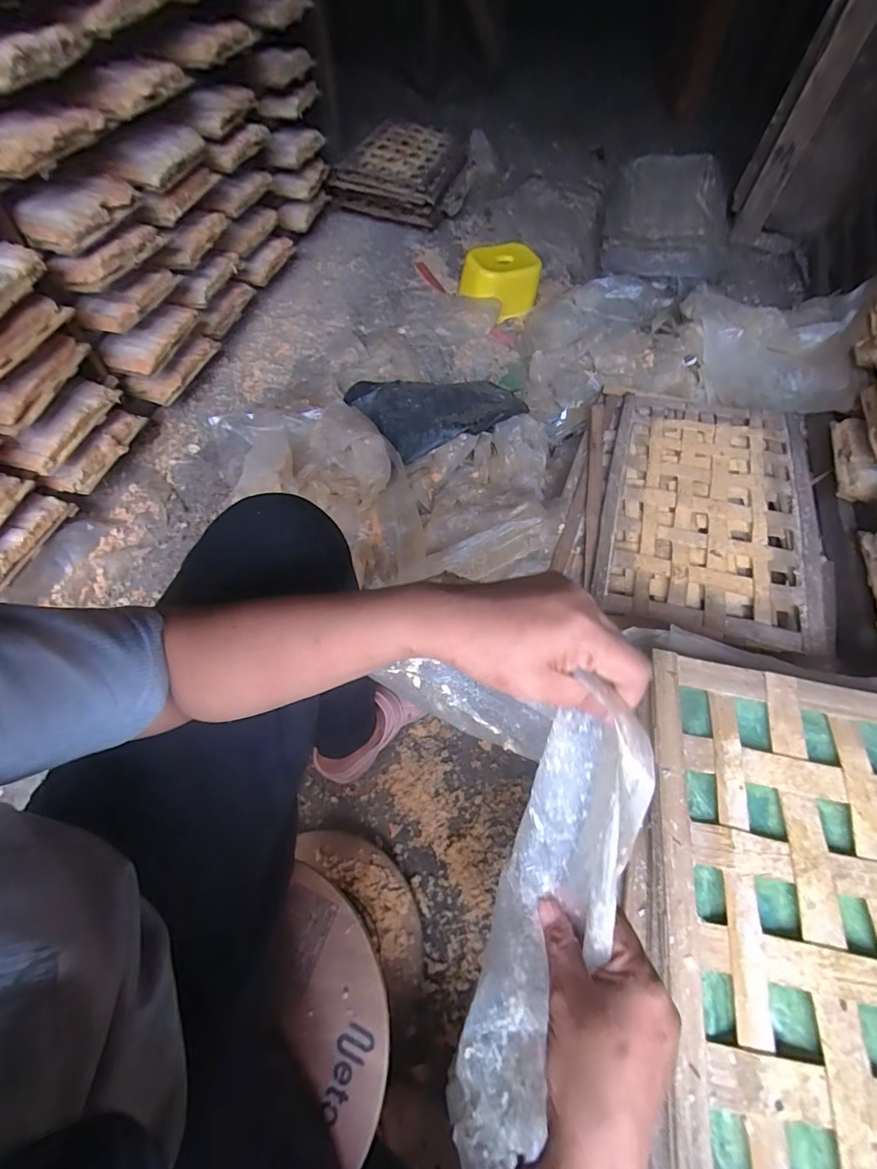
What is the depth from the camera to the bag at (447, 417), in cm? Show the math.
Opposite edges: (346, 403), (525, 403)
Actual size across the line of sight ~ 40.8 cm
Size in pixels = 525 - 346 = 179 px
Focal length ~ 460 px
Distance from the camera = focal length * actual size / size in pixels = 460 * 40.8 / 179 = 104.8 cm
